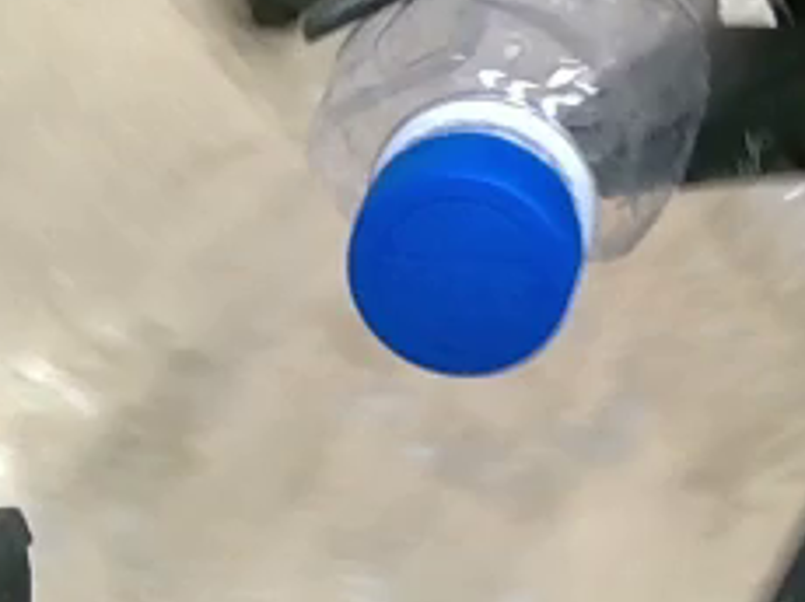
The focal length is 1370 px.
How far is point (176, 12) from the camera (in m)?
0.45
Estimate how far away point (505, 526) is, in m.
0.43
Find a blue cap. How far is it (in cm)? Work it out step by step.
Position in the image: (463, 264)
Opposite edges: (427, 368), (504, 139)
Span in the image = √((504 − 427)² + (368 − 139)²) = 242 px
Real span ≈ 3.0 cm
Depth = focal length × real span ÷ span in the image = 1370 × 3.0 ÷ 242 = 17.0 cm
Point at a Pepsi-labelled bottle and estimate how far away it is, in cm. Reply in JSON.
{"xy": [502, 131], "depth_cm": 18.0}
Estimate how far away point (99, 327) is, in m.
0.39
